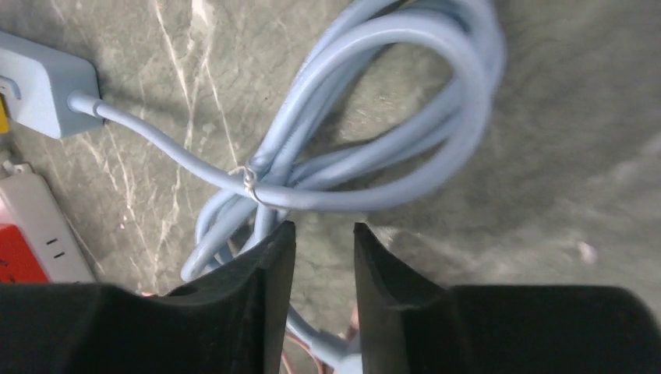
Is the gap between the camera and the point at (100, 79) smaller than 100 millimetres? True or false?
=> False.
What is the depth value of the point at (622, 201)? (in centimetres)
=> 11.1 centimetres from the camera.
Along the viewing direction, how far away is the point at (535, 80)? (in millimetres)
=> Roughly 109 millimetres from the viewpoint.
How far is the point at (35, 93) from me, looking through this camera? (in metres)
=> I'd estimate 0.183 metres.
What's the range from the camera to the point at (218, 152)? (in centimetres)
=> Depth: 18.0 centimetres.
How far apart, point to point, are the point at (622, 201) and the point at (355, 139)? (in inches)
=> Around 3.8 inches.
